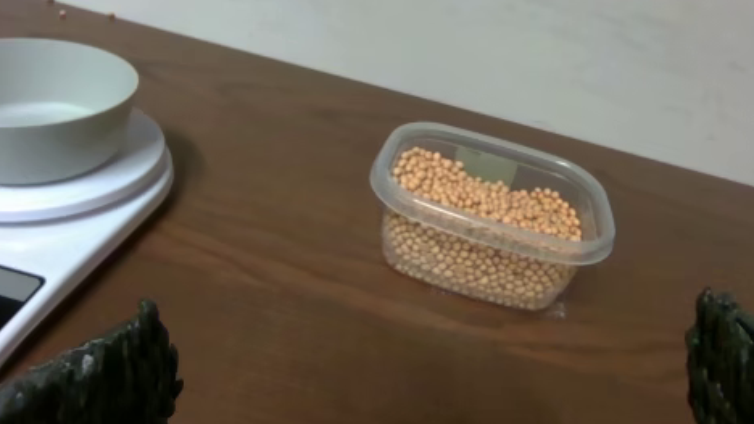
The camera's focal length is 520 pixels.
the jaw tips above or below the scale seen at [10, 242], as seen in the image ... below
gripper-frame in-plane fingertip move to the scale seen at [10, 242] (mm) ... left: 219 / down: 78
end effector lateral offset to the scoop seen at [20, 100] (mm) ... left: 269
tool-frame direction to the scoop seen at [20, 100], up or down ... down
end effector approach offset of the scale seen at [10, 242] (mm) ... 160
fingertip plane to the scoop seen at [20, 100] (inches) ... 10.1
